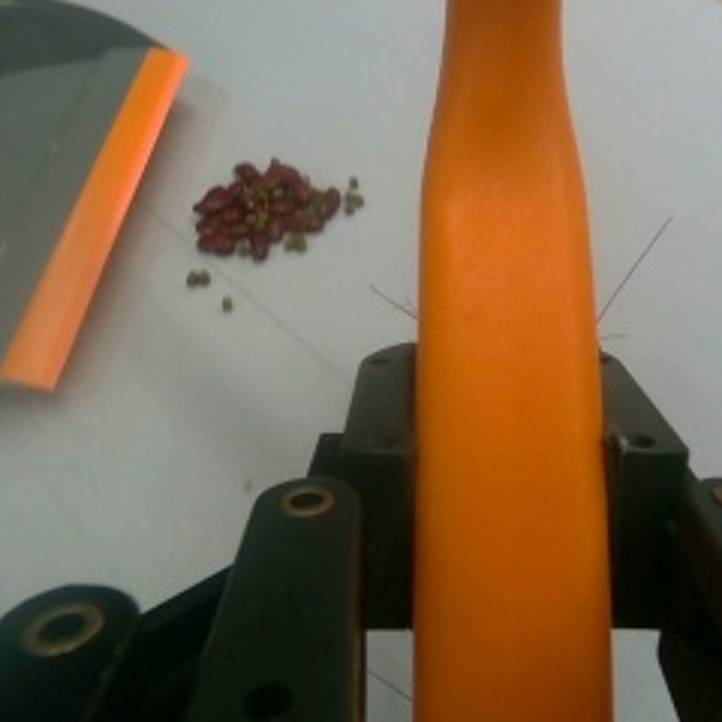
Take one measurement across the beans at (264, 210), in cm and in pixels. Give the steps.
Physical size ≈ 6.7 cm
Edge pixels: (195, 222), (359, 195)
Apparent size = √((359 - 195)² + (222 - 195)²) = 166 px
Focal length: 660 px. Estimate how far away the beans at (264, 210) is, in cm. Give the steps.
Distance from the camera = focal length × physical size / apparent size = 660 × 6.7 / 166 = 26.6 cm
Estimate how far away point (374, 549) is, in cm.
7.8
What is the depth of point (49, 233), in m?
0.255
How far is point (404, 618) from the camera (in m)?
0.079
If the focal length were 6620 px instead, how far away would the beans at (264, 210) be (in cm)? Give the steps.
Distance from the camera = focal length × physical size / apparent size = 6620 × 6.7 / 166 = 267.2 cm
